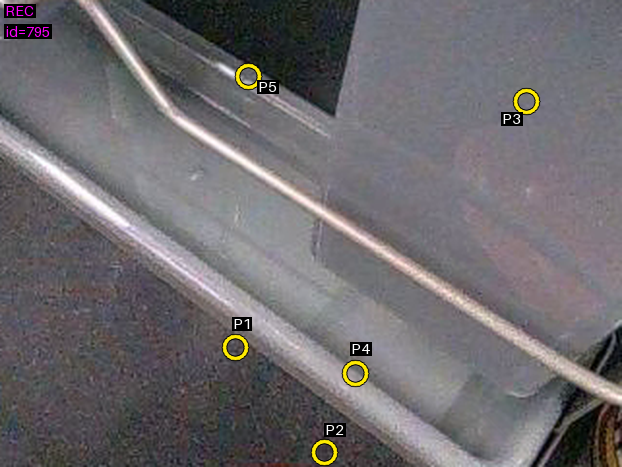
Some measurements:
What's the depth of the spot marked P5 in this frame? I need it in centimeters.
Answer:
23.5cm
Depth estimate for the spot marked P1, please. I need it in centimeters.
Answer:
20.8cm
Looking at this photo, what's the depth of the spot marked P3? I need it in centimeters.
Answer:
10.8cm
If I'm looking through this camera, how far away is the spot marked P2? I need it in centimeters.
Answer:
19.9cm
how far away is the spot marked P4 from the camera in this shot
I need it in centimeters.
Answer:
19.1cm
